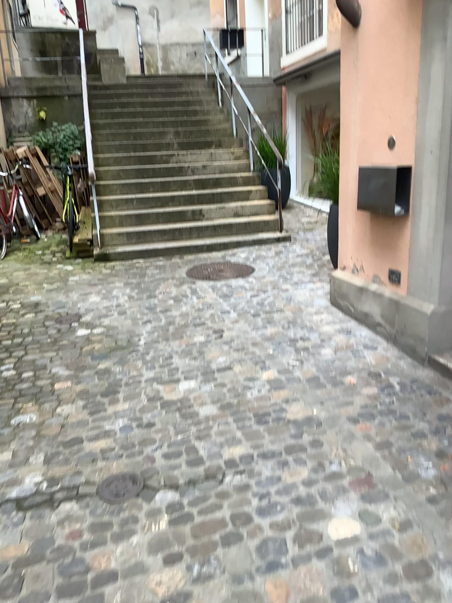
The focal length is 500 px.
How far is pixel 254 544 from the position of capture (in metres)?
1.81

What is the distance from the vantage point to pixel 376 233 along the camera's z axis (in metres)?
3.35

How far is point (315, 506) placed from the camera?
1.98 metres

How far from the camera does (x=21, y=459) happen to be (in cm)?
236

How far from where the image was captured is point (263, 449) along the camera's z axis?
7.60ft

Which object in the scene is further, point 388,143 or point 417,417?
point 388,143

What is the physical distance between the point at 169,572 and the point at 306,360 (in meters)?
1.68

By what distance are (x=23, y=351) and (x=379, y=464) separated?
247 centimetres

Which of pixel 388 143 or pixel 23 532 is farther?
pixel 388 143

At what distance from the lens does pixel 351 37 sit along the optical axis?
3346mm

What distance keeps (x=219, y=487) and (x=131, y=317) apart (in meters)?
2.12

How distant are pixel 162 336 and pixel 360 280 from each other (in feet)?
4.82

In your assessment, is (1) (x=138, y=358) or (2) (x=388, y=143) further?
(1) (x=138, y=358)

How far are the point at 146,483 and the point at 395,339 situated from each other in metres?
1.90

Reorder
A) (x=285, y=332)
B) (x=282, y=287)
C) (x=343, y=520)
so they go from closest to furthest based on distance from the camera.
(x=343, y=520), (x=285, y=332), (x=282, y=287)

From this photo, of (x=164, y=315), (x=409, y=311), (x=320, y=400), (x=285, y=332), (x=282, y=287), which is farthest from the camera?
(x=282, y=287)

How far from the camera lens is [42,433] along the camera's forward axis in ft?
8.35

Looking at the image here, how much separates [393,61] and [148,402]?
2440 mm

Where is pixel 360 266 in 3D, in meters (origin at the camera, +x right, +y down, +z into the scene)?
(0.97, -0.21, 3.59)

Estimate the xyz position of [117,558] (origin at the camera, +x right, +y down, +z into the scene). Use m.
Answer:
(-0.38, 0.94, 1.78)

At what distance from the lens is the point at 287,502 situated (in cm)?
201

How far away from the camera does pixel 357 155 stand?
11.1 ft

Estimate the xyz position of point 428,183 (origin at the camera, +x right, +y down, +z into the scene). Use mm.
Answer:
(1141, -623, 2811)
